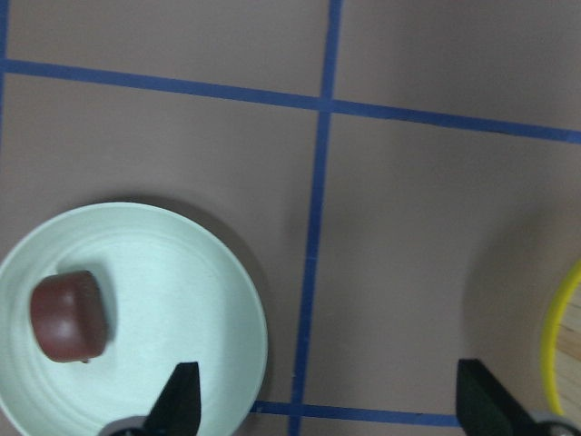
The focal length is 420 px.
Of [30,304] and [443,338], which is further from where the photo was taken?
[443,338]

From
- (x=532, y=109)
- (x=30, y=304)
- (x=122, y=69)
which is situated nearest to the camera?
(x=30, y=304)

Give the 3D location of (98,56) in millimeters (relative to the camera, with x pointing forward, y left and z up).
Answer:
(308, 144, 118)

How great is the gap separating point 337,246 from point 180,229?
12.0cm

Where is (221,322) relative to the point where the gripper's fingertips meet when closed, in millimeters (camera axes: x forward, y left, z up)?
(161, 67, -22)

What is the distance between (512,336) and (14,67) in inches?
17.20

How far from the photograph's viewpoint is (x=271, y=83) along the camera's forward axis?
1.039 ft

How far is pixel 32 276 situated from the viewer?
0.307m

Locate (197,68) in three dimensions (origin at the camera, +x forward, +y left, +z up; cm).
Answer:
(31.3, 7.2, 11.1)

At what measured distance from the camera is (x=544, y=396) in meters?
0.347

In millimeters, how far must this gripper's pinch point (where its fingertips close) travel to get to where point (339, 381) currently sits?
192

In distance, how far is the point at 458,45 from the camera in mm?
323

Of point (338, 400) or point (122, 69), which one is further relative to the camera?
point (338, 400)

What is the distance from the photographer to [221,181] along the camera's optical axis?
0.320 m

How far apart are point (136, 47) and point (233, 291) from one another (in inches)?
7.62

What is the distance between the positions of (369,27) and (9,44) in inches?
10.44

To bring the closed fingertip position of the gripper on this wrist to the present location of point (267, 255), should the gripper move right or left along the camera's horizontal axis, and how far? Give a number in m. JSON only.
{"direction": "left", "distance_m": 0.033}

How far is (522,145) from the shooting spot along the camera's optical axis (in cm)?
33.2

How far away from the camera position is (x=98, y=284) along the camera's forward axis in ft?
1.035

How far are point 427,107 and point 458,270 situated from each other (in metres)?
0.131

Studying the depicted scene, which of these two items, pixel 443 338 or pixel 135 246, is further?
pixel 443 338

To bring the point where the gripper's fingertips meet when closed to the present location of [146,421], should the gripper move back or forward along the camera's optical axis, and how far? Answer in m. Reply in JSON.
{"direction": "back", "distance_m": 0.048}

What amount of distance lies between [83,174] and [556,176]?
0.367 meters

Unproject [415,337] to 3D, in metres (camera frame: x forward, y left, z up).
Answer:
(0.337, -0.097, -0.097)

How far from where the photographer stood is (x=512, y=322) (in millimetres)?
341

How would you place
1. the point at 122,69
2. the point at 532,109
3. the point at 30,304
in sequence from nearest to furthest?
1. the point at 30,304
2. the point at 122,69
3. the point at 532,109

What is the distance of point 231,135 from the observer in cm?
31.8
